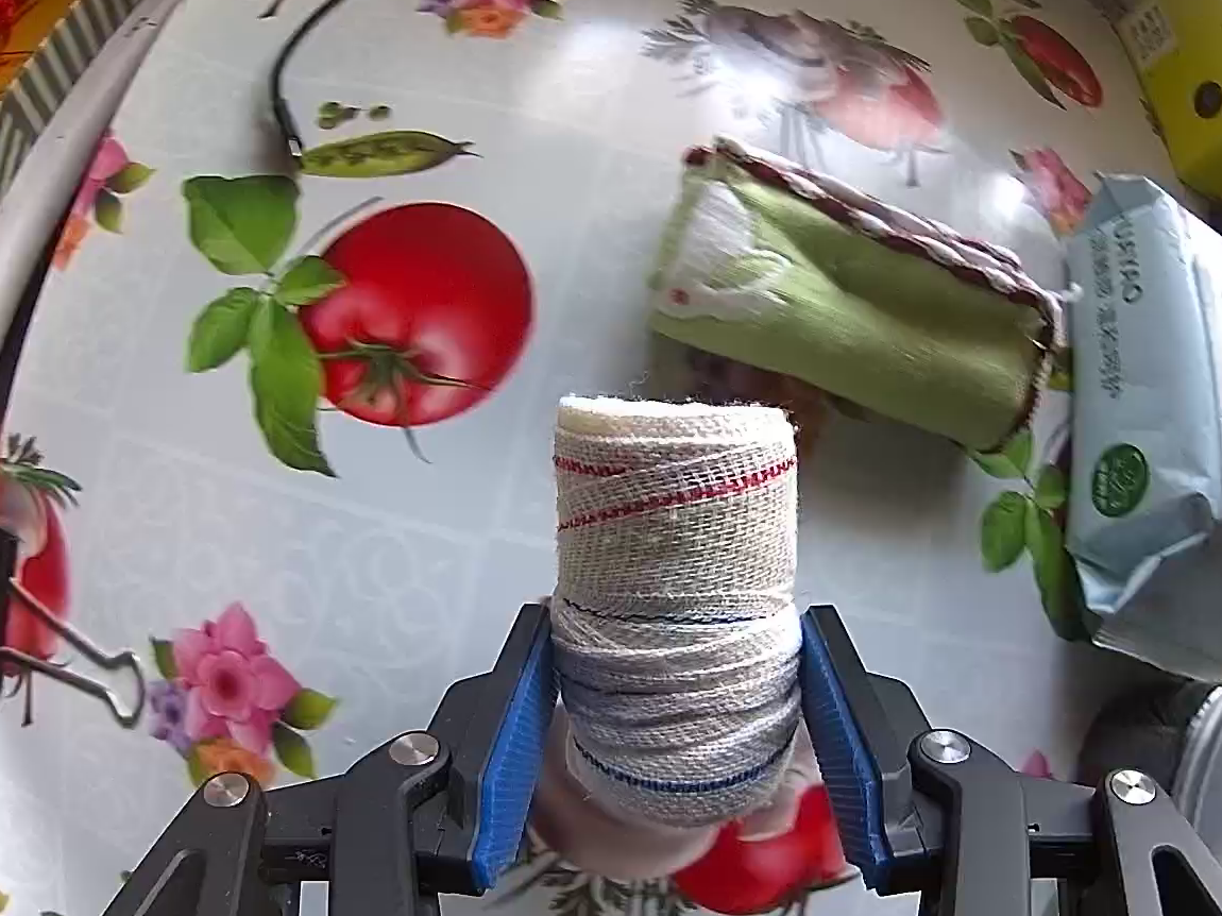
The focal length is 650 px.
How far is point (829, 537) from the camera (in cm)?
17.8
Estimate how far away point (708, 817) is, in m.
0.098
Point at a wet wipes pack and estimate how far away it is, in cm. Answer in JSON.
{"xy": [1186, 431], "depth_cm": 15.3}
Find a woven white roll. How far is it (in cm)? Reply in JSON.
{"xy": [673, 605], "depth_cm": 9.8}
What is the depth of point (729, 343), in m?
0.160
